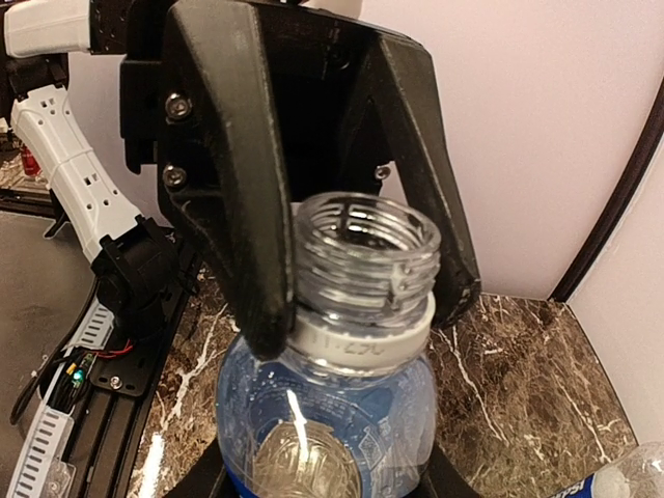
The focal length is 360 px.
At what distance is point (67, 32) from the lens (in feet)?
0.59

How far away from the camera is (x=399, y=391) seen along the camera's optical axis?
6.3cm

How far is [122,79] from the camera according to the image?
0.281 feet

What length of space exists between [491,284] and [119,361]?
25.52 inches

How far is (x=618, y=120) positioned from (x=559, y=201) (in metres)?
0.19

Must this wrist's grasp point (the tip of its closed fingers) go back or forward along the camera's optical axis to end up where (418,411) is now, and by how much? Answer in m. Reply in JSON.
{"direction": "back", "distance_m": 0.028}

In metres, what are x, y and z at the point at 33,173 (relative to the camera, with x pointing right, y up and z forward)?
(-0.640, 0.168, 0.595)

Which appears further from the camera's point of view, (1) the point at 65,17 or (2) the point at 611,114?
(2) the point at 611,114

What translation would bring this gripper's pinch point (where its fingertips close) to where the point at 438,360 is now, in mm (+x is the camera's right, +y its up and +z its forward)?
(160, -101, 364)

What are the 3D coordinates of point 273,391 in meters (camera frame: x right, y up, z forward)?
(-0.009, -0.027, 0.063)

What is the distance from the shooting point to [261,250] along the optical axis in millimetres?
52

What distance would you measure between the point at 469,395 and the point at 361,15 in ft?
1.67

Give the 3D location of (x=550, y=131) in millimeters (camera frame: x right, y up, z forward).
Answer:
(360, 187, 461)

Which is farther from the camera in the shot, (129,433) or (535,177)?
(535,177)

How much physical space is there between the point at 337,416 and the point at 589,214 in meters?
0.72

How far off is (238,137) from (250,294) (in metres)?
0.03

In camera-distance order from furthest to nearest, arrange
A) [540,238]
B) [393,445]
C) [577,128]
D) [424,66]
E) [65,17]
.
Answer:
[540,238] → [577,128] → [65,17] → [424,66] → [393,445]

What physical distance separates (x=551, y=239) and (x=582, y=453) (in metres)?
0.40

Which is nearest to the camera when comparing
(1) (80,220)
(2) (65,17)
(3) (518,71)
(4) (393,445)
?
(4) (393,445)

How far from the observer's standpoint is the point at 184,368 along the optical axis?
37.7 centimetres

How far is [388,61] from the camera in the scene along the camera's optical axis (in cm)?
7.9

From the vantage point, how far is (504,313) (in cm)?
55.7

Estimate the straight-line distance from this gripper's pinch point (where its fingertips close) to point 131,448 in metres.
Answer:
0.31

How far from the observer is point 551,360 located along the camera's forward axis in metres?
0.48

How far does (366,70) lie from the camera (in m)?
0.09

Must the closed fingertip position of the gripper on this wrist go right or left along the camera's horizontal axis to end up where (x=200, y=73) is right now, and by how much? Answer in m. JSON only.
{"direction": "left", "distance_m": 0.023}
